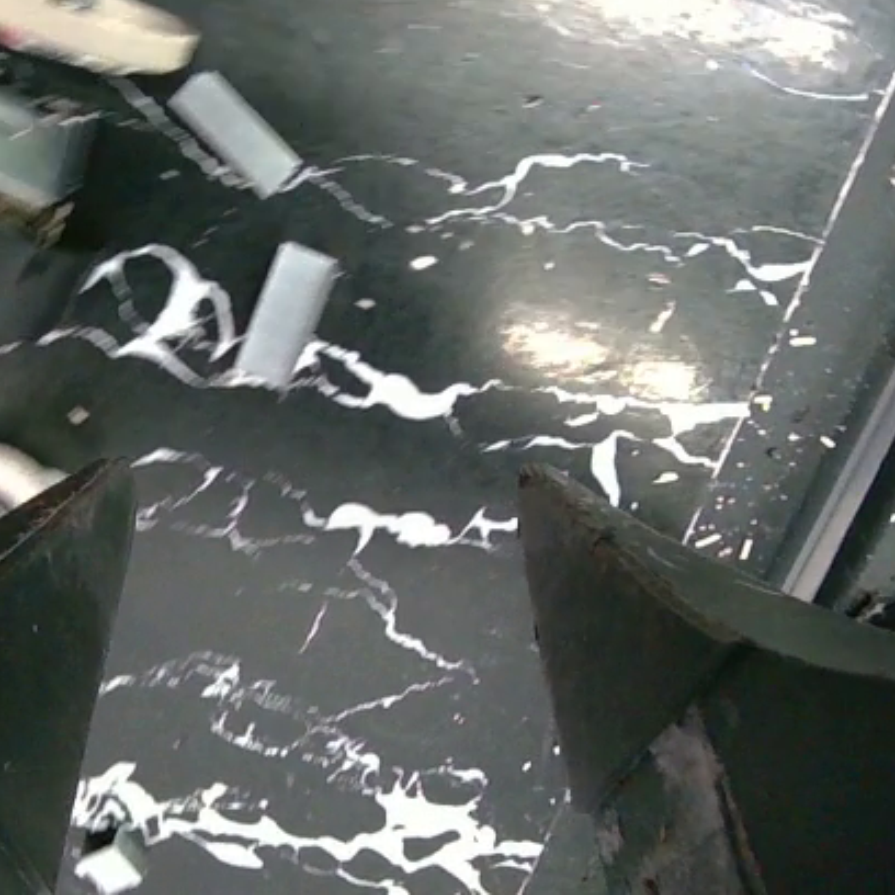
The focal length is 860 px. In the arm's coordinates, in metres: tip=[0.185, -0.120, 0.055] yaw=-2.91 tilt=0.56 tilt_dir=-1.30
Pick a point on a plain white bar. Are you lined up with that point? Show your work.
Plain white bar: at (209, 104)
Spot straight below the gripper: (328, 398)
Error right in the image ≈ -0.024 m
Error up in the image ≈ 0.063 m
Image right, in the arm's axes = (cos(yaw), sin(yaw)) = (cos(-2.91), sin(-2.91)) = (-0.973, -0.230)
Image up, in the arm's axes = (-sin(yaw), cos(yaw)) = (0.230, -0.973)
Move = error right × image right + error up × image up = -0.024 × (-0.973, -0.230) + 0.063 × (0.230, -0.973) = (0.038, -0.056) m
Goal = tip + move = (0.185, -0.120) + (0.038, -0.056) = (0.223, -0.176) m
Distance to move = √(0.038² + (-0.056)²) = 0.068 m
Lined up (within 0.02 m)? 0.068 ≥ 0.02, so no
